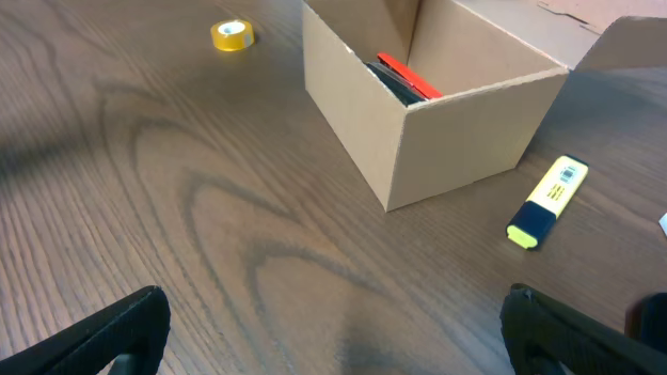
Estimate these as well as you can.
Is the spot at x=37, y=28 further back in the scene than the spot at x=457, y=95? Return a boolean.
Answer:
true
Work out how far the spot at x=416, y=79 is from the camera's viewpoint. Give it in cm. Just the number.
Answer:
34.8
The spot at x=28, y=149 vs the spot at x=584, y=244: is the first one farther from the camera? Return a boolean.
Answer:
true
